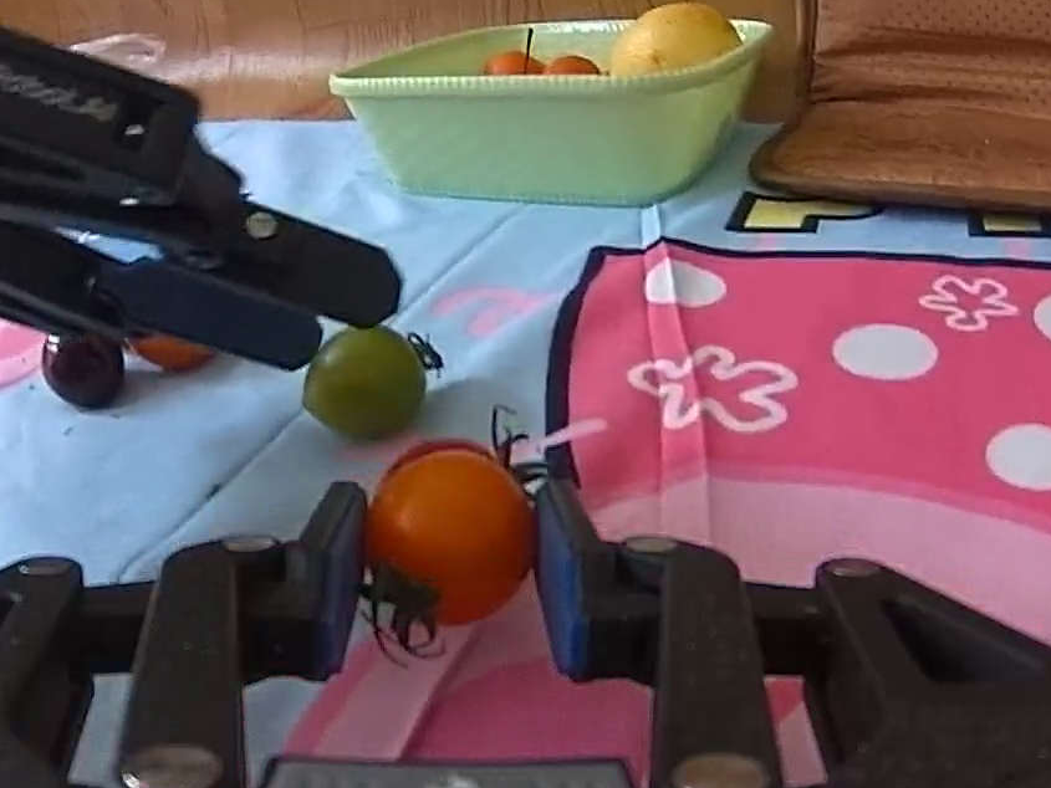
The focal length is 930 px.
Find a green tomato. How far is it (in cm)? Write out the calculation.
Pixel: (366, 380)
Endpoints: (314, 357), (423, 405)
Span in pixels = √((423 - 314)² + (405 - 357)²) = 119 px
True span ≈ 3.0 cm
Distance from the camera = focal length · true span / span in pixels = 930 · 3.0 / 119 = 23.4 cm
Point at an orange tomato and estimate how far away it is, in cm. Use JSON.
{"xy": [453, 540], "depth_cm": 13.0}
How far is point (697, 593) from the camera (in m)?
0.085
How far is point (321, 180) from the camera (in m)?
0.441
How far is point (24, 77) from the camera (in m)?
0.133
